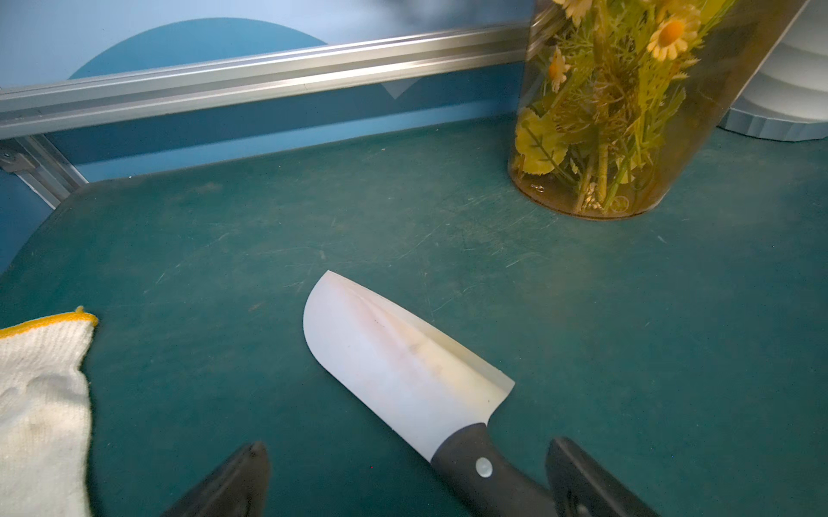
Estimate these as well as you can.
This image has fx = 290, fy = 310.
The gripper tips — how far from the knife seen at 435,392? (Unit: metres) No need to be exact. Answer in JSON.
Answer: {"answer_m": 0.06}
Is 0.1 m more than the distance from the fingertips to the broad silver blade? Answer in JSON.
Answer: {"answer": true}
